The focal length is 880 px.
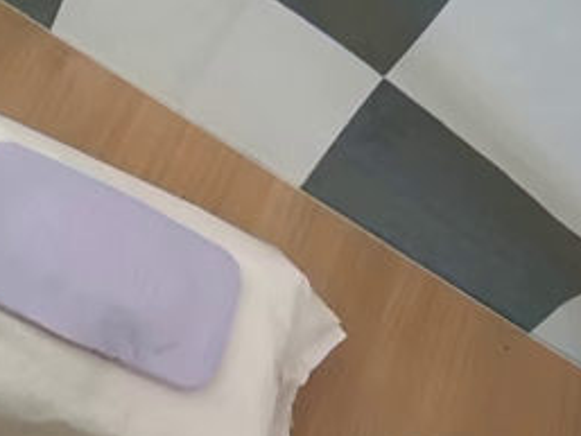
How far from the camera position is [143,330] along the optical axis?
308mm

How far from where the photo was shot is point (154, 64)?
461 mm

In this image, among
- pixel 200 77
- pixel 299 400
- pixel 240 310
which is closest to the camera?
pixel 240 310

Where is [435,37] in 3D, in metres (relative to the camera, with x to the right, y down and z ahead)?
(0.063, -0.080, 0.394)

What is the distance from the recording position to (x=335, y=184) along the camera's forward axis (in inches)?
18.96

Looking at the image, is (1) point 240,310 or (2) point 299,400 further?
(2) point 299,400

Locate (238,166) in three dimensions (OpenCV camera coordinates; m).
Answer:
(-0.029, -0.028, 0.473)

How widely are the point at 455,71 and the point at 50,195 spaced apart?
0.629ft

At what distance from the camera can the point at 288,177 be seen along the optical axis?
482mm

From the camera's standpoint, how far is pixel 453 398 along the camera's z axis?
1.502 ft

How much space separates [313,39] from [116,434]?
0.222m

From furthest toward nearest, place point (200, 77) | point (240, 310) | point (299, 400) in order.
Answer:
point (200, 77) > point (299, 400) > point (240, 310)

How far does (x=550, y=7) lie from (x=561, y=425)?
0.235 metres

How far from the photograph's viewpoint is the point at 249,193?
0.467 meters

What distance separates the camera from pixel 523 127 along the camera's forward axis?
0.409 meters

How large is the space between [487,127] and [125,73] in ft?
0.623

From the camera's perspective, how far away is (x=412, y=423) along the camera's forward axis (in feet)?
1.434

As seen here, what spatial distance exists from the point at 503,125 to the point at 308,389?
0.506ft

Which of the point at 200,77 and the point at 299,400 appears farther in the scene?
the point at 200,77

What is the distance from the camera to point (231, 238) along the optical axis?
0.361 metres

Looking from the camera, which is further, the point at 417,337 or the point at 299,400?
the point at 417,337

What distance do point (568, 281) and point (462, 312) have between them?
0.059 meters

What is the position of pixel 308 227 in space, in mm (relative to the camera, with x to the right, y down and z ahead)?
(9, 5, 473)
